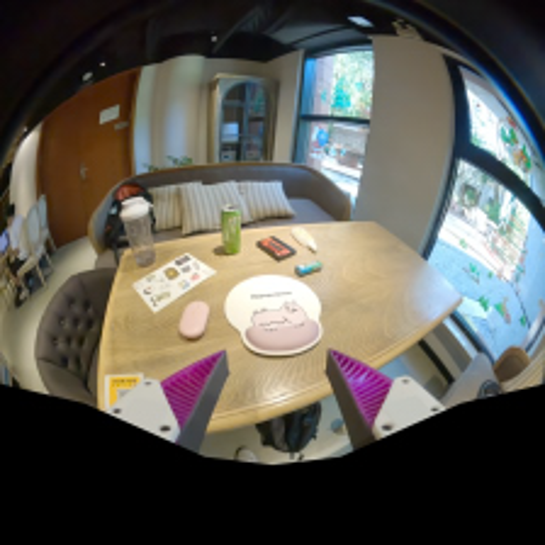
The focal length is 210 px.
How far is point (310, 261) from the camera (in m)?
0.67
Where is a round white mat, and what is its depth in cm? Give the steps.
Location: (268, 300)
Endpoints: (227, 316), (319, 316)
Span in pixels = 319 − 227 = 92 px
Physical span ≈ 21.4 cm
Distance from the camera = focal length × physical span ÷ span in pixels = 210 × 21.4 ÷ 92 = 48.8 cm
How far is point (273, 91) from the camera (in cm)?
208.7
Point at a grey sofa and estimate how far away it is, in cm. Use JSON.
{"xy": [310, 186], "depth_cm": 173.6}
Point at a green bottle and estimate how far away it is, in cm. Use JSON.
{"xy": [232, 229], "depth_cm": 62.3}
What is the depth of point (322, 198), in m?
1.62
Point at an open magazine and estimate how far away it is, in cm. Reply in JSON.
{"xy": [171, 281], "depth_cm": 55.2}
